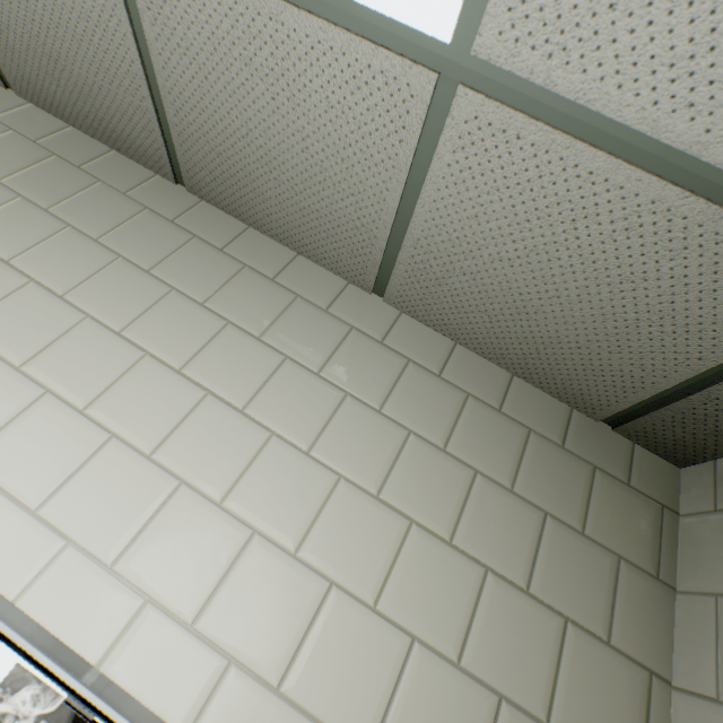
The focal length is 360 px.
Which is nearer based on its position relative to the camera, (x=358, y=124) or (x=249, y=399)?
(x=358, y=124)

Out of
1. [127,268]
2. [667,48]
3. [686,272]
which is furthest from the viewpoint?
[127,268]

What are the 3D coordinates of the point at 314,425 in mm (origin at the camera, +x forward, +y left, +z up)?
(1170, 152, -207)

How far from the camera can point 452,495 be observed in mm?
1138

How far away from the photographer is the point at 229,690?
826mm

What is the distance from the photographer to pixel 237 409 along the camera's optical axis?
1.15 meters

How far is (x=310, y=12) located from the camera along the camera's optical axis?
0.87 meters

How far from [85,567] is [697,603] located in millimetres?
1657

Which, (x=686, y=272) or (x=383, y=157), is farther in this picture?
(x=383, y=157)

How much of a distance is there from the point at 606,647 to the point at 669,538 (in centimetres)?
44

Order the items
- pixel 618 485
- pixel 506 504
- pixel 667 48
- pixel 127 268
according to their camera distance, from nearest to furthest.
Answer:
pixel 667 48, pixel 506 504, pixel 618 485, pixel 127 268

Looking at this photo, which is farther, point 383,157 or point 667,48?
point 383,157

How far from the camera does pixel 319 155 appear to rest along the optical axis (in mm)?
1131

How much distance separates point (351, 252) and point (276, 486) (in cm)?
86

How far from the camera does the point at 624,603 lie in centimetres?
107

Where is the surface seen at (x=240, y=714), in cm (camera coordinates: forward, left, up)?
(81, 27, -79)

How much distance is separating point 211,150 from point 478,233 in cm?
103

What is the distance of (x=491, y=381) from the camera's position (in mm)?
1380

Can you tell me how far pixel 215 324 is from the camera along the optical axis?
1287mm

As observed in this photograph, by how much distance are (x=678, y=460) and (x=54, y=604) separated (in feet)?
6.34

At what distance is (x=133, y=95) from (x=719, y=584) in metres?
2.46

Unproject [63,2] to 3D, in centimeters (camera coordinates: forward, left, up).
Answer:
(119, 98, 118)

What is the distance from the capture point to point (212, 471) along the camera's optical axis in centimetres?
105
